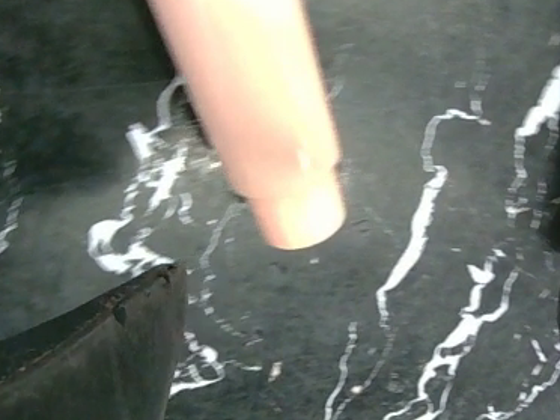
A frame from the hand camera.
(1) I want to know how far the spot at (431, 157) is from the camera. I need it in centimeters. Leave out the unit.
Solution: 21.1
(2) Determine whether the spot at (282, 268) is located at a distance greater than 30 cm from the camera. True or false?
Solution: False
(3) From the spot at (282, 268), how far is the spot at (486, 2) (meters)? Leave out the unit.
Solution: 0.105
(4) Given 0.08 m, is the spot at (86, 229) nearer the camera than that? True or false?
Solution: False
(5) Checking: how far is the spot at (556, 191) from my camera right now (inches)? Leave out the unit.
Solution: 9.3
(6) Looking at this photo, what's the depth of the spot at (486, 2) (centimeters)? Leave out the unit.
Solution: 19.2
